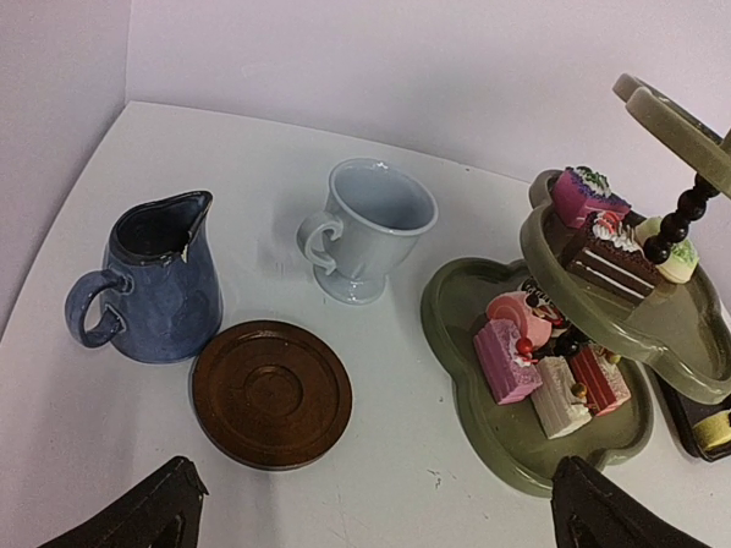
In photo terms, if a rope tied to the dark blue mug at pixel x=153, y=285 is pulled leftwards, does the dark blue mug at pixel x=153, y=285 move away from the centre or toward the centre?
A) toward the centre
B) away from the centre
B
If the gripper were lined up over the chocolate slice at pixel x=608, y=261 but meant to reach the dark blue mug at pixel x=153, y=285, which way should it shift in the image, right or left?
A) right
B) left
B
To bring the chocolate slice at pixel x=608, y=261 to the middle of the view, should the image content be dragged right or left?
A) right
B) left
B
